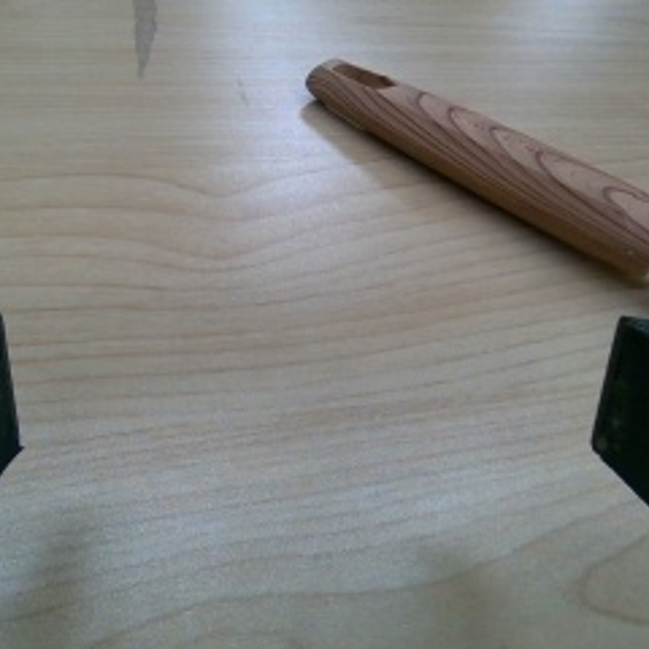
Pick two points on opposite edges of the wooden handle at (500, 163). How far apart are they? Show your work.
Physical size ≈ 1.9 cm
Edges: (484, 196), (516, 133)
Apparent size = √((516 - 484)² + (196 - 133)²) = 71 px
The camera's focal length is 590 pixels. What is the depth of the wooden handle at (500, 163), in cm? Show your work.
Distance from the camera = focal length × physical size / apparent size = 590 × 1.9 / 71 = 15.8 cm
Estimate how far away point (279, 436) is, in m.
0.126
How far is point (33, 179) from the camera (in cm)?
17.2
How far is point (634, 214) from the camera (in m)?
0.146
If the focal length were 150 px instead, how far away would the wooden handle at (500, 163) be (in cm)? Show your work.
Distance from the camera = focal length × physical size / apparent size = 150 × 1.9 / 71 = 4.0 cm
